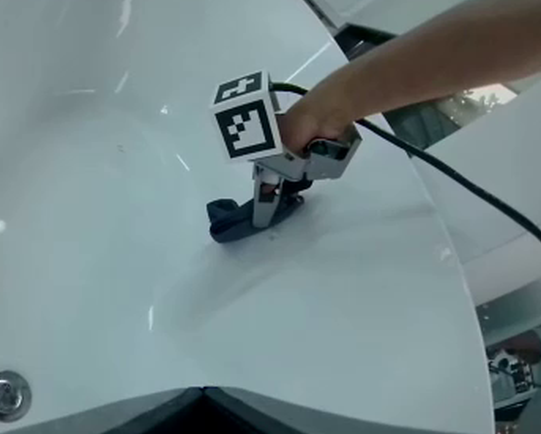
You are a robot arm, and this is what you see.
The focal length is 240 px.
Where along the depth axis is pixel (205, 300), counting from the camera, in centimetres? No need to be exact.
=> The camera is 36 centimetres from pixel (205, 300).
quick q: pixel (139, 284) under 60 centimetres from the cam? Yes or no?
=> yes
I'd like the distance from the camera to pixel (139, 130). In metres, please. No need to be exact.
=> It's 0.56 metres away.
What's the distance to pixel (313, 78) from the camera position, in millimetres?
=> 603 millimetres from the camera.
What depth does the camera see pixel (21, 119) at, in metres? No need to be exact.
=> Its depth is about 0.31 metres.
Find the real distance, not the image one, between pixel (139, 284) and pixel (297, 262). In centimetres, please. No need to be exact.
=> Close to 27 centimetres.
